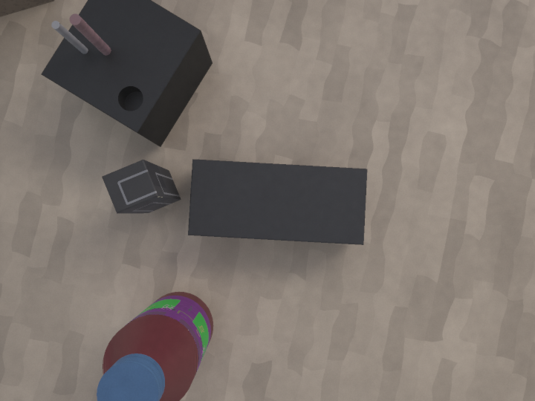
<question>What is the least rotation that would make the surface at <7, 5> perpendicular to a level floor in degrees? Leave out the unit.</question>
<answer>0</answer>
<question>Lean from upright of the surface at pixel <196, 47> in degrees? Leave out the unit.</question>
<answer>0</answer>
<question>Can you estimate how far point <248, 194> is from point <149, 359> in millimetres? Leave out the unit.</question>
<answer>120</answer>
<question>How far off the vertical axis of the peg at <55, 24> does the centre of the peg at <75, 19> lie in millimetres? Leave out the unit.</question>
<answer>14</answer>
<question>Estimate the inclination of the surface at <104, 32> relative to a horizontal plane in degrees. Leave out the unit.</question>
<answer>0</answer>
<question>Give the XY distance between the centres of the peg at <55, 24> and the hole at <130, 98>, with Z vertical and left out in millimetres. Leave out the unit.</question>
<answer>43</answer>
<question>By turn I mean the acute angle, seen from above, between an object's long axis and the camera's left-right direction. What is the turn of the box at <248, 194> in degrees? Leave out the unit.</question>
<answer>3</answer>
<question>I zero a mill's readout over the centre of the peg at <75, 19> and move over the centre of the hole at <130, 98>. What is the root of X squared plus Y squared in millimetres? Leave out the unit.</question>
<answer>35</answer>
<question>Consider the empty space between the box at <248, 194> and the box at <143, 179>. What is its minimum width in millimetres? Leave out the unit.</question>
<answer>14</answer>
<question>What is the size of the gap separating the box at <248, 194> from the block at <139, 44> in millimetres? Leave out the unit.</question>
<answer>35</answer>
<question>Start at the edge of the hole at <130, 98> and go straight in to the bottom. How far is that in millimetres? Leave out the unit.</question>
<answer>12</answer>
